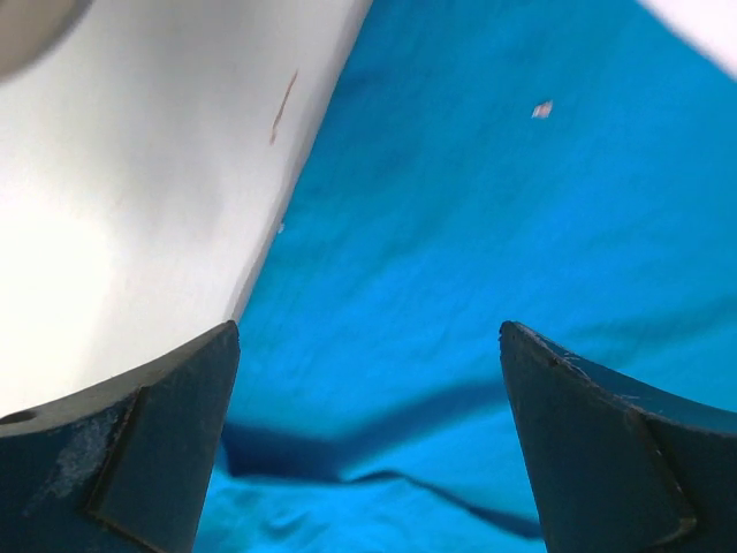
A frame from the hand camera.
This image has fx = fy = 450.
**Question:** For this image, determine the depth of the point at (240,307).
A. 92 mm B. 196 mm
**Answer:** B

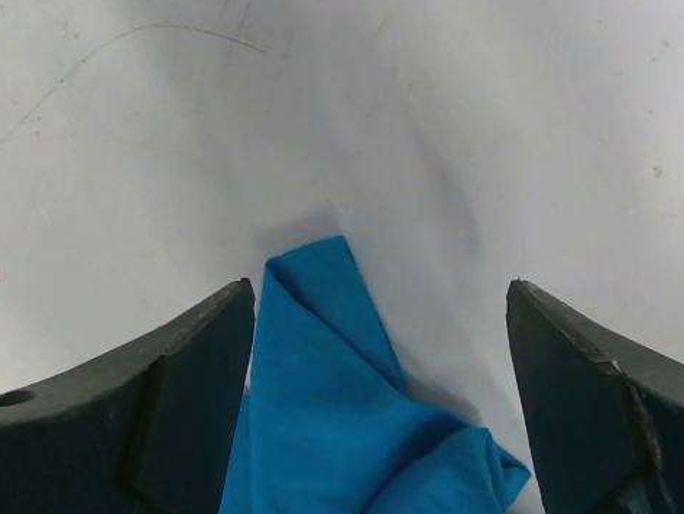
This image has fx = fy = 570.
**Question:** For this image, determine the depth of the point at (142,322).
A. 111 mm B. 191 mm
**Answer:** B

